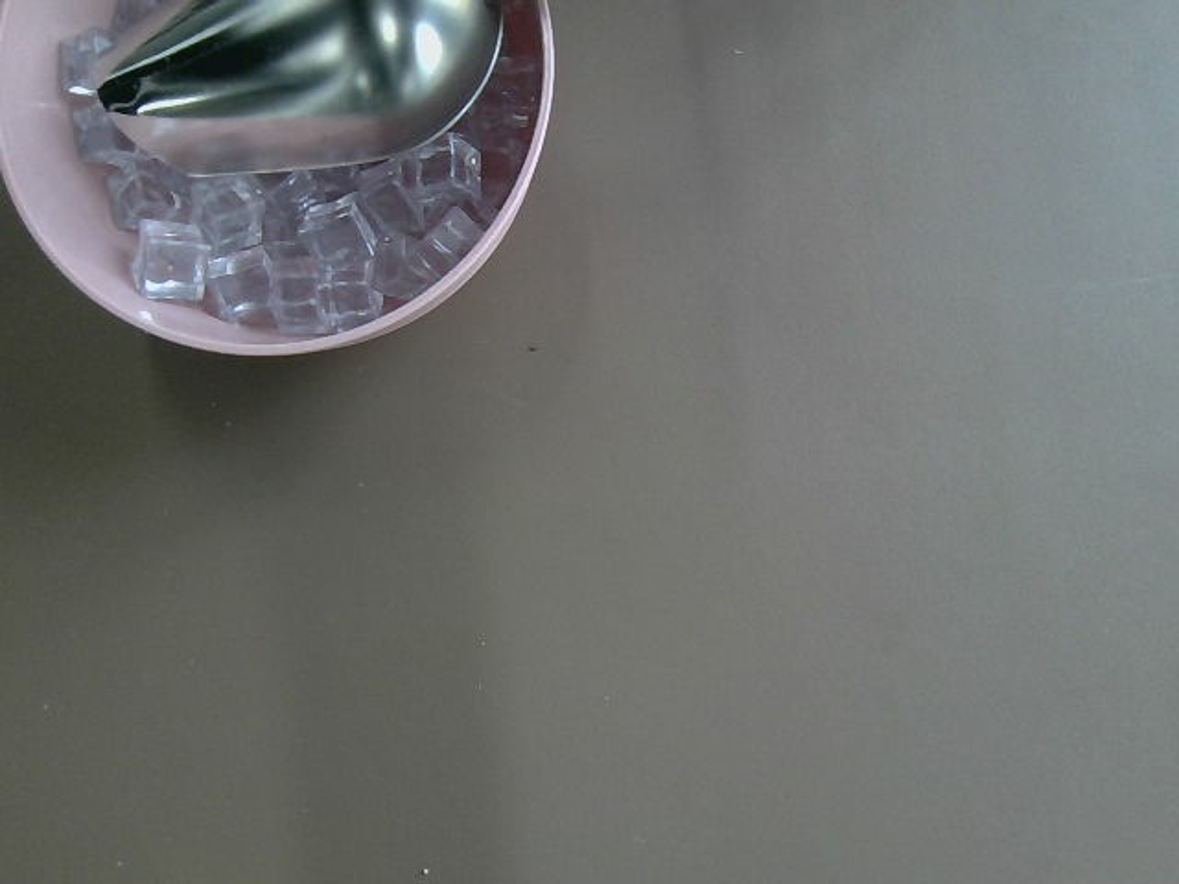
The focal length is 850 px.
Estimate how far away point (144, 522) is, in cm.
38.5
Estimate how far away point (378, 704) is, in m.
0.38
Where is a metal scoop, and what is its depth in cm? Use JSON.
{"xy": [218, 83], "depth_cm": 29.3}
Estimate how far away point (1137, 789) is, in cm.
36.6
